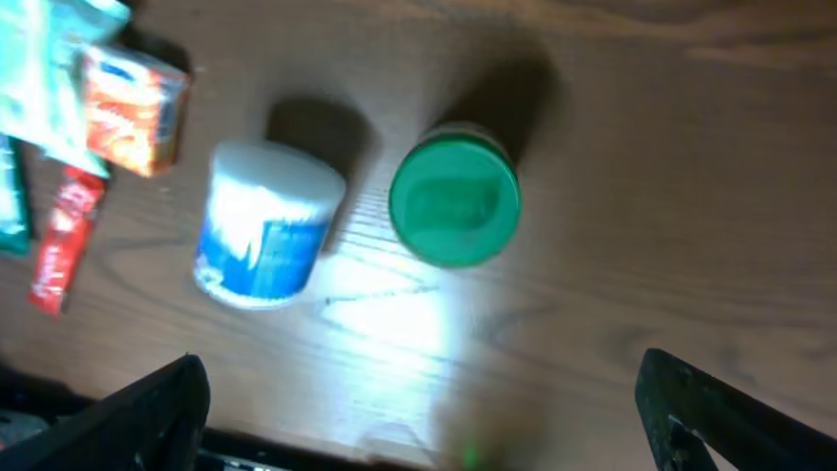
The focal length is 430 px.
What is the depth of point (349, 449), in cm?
39.2
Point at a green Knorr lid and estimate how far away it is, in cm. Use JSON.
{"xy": [454, 191], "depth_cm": 20.6}
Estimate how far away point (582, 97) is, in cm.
25.9
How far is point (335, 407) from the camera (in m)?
0.377
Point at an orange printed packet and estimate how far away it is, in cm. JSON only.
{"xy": [135, 85], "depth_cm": 26.7}
